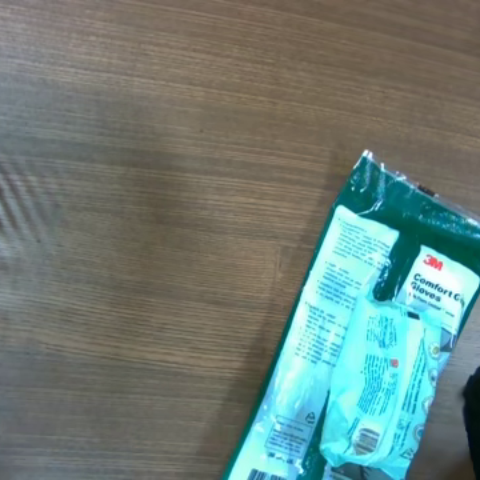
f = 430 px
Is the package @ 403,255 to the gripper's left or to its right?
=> I'd say right.
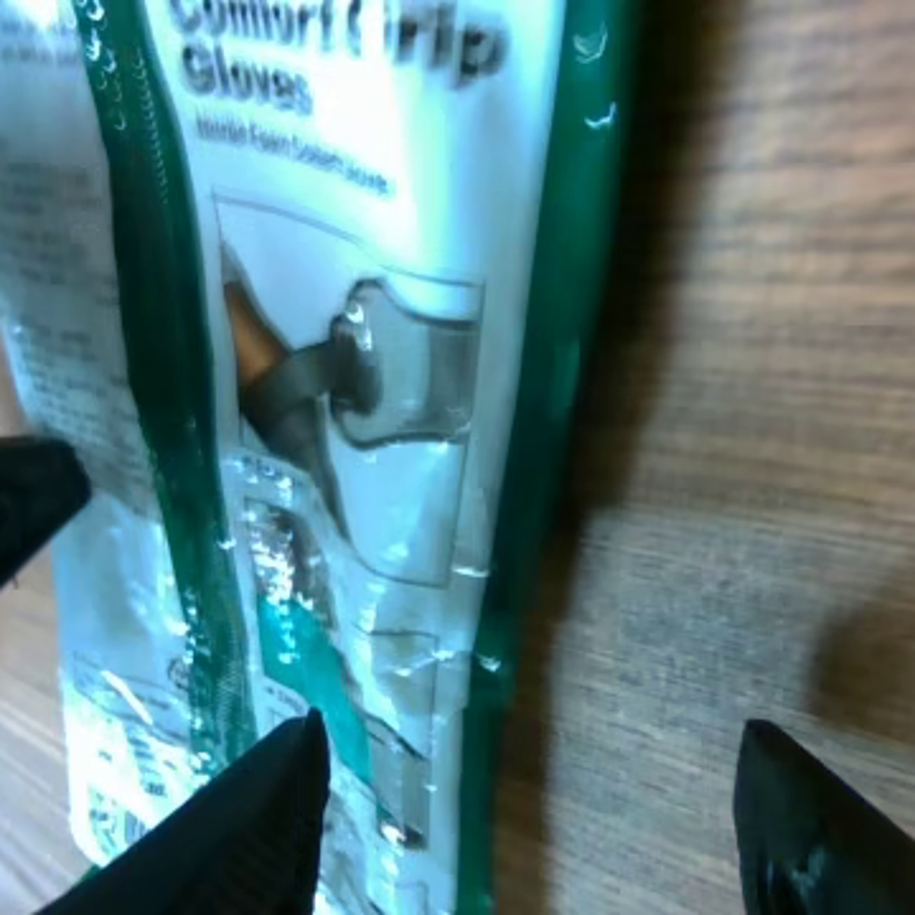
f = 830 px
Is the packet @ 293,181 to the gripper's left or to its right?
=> I'd say left.
